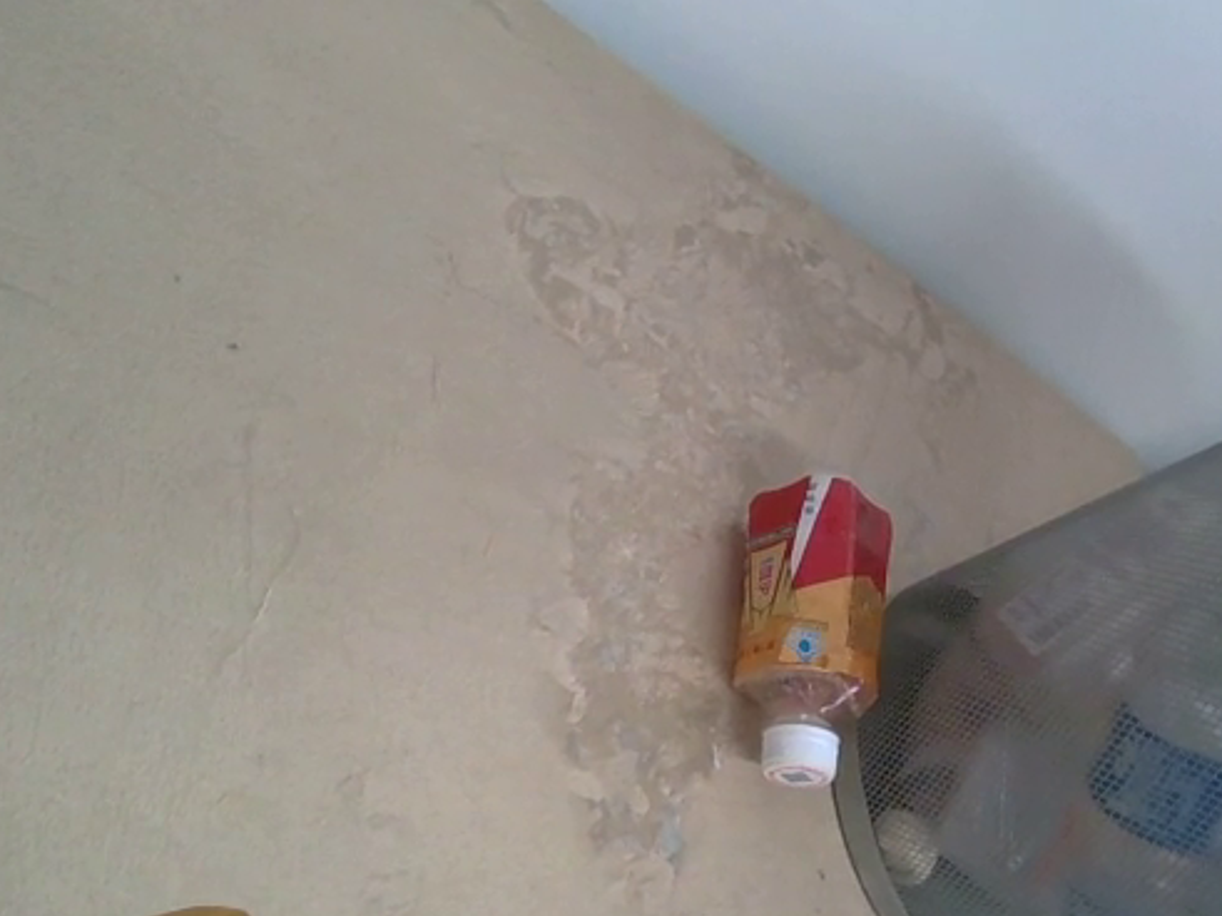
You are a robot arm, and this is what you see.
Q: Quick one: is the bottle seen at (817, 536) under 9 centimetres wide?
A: Yes
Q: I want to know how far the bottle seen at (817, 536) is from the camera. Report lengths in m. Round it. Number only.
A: 0.41
